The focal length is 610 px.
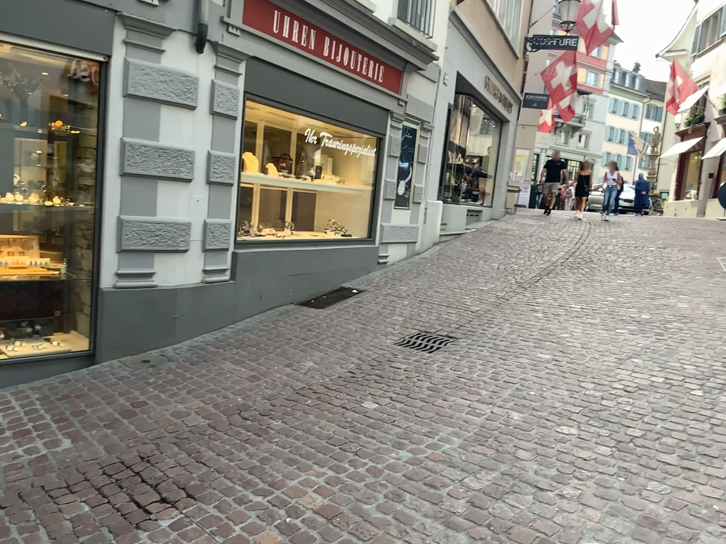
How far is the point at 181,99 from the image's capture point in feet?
14.8

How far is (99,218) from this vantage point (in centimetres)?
436

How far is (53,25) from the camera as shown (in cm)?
387

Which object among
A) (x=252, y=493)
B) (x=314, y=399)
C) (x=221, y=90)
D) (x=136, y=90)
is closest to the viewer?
(x=252, y=493)

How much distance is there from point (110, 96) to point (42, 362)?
1899 mm

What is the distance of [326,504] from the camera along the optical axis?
2549 mm

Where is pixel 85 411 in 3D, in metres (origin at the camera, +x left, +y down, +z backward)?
(1.61, 0.82, -3.58)

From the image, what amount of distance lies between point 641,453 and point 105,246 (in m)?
3.62

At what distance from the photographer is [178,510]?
256 cm

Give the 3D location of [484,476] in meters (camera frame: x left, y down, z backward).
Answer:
(-0.59, 0.93, -2.77)

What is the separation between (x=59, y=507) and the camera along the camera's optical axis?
260cm

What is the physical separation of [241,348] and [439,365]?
152 cm

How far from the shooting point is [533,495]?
2.60 metres

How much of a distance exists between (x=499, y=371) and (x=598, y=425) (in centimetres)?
102

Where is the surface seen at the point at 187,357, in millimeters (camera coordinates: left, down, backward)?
(1257, 627, -4477)

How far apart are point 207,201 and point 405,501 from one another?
3.15 meters

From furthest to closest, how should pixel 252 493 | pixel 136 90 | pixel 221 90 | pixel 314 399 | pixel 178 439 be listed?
pixel 221 90, pixel 136 90, pixel 314 399, pixel 178 439, pixel 252 493

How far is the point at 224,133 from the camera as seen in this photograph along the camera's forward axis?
4984 mm

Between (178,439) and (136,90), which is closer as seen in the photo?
(178,439)

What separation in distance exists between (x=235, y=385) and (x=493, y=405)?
1.66 metres

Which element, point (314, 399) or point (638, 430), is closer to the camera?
point (638, 430)

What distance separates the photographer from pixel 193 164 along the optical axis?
471cm
